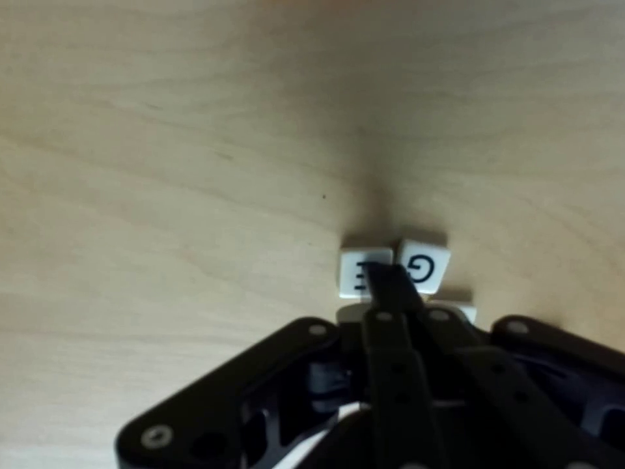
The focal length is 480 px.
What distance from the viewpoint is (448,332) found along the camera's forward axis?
122 millimetres

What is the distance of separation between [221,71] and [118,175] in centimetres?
4.6

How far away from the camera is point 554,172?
0.552 ft

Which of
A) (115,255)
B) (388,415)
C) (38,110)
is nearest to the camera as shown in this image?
(388,415)

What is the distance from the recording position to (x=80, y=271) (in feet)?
0.520

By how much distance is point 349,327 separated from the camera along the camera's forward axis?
0.133 meters

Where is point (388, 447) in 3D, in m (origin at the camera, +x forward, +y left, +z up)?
(0.074, -0.012, -0.033)

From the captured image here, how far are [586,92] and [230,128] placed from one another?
0.116 metres

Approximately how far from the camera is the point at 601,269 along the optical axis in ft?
0.612

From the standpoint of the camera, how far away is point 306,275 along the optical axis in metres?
0.170

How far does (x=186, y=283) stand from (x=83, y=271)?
0.034m

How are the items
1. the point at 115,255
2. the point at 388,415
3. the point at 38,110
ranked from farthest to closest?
the point at 115,255
the point at 38,110
the point at 388,415

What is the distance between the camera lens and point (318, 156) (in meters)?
0.154

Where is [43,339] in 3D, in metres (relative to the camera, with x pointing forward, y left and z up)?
(0.167, 0.095, -0.037)

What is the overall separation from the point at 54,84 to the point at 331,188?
0.289ft

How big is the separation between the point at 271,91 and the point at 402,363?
89 millimetres

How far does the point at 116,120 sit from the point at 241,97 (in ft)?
0.125

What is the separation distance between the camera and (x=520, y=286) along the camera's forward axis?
0.607ft

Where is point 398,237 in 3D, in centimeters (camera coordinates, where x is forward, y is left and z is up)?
(17.0, -3.0, -0.1)

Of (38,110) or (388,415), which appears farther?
(38,110)

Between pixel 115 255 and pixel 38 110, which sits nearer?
pixel 38 110

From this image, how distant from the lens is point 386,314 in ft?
0.425

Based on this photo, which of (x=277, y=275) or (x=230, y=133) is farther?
(x=277, y=275)
